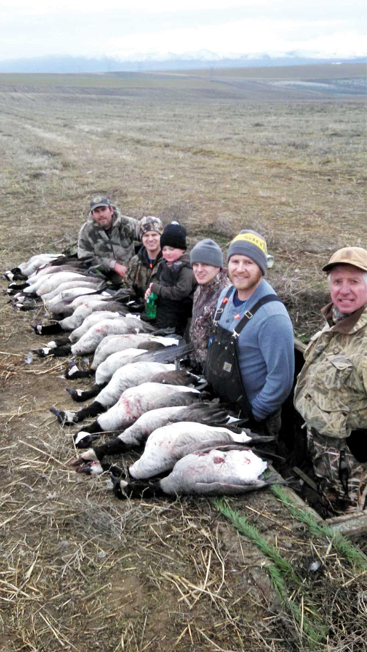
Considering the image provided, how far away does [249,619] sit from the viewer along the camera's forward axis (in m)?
2.73

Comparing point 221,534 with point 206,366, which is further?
point 206,366

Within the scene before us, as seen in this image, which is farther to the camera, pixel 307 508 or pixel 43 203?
pixel 43 203

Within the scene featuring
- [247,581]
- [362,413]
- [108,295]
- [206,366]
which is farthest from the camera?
[108,295]

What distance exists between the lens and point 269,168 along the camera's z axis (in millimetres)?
16219

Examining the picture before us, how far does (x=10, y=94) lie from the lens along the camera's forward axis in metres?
63.1

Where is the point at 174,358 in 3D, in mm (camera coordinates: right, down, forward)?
(-88, 322, 4969)

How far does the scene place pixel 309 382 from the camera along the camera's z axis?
370 cm

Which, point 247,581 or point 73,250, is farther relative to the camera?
point 73,250

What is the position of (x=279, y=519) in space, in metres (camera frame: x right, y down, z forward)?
(0.62, 1.26, 3.29)

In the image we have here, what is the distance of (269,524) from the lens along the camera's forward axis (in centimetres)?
325

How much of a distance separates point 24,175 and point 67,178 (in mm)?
1574

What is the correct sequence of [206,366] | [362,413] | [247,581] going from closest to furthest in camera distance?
1. [247,581]
2. [362,413]
3. [206,366]

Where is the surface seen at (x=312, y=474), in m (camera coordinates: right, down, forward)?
(1.14, 1.31, 4.48)

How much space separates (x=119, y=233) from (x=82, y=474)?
185 inches

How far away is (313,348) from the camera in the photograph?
3.74 m

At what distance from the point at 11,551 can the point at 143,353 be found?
7.58ft

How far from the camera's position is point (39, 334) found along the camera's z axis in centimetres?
638

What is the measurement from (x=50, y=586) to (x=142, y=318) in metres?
3.68

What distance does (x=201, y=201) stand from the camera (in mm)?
12328

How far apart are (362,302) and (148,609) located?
228 cm

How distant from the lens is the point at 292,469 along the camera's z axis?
4.54 m

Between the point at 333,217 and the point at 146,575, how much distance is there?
30.5ft
